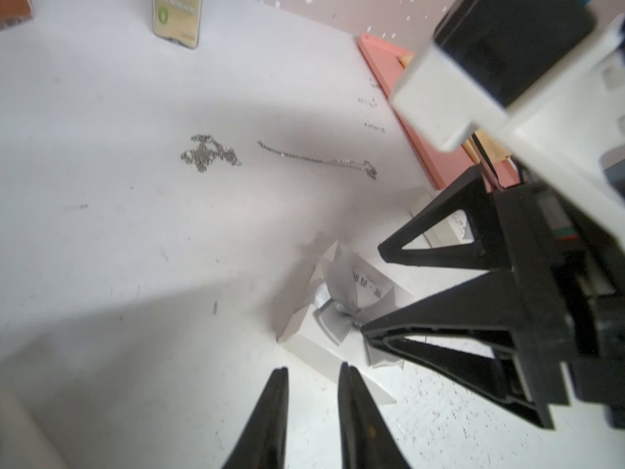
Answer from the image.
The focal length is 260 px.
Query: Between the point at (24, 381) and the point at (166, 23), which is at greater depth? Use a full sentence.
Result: Between the point at (24, 381) and the point at (166, 23), the more distant from the lens is the point at (166, 23).
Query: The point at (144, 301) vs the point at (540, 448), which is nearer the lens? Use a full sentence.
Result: Comparing how far the point at (144, 301) and the point at (540, 448) are from the camera, the nearer is the point at (144, 301).
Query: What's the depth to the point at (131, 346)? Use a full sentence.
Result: The point at (131, 346) appears at a camera distance of 0.150 metres.
